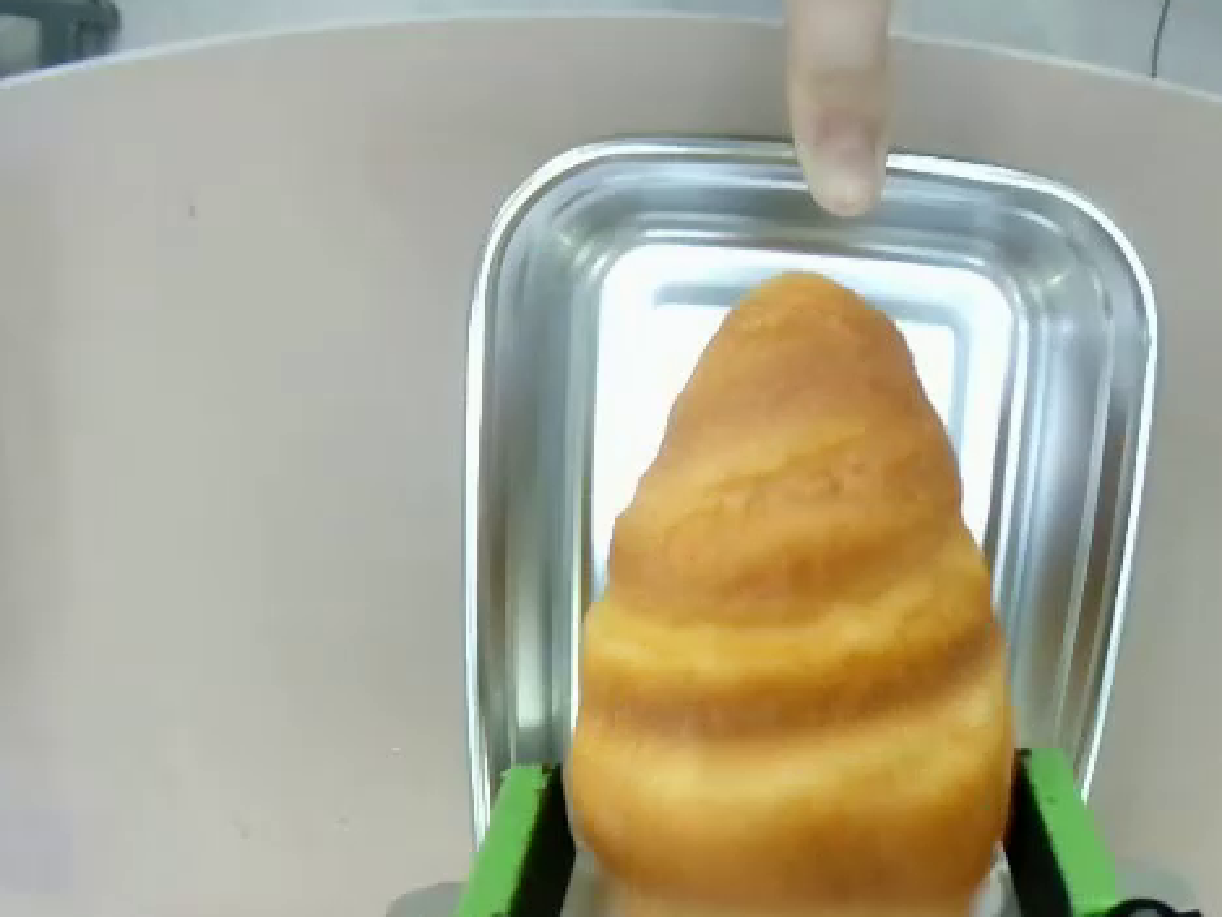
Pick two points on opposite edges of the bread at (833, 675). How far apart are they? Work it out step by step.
Physical size ≈ 5.9 cm
Endpoints: (580, 651), (1010, 692)
Size in pixels = sqrt((1010 - 580)^2 + (692 - 651)^2) = 432 px
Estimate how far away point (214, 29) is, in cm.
99.8
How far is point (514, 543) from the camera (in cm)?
18.7
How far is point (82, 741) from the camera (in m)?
0.24
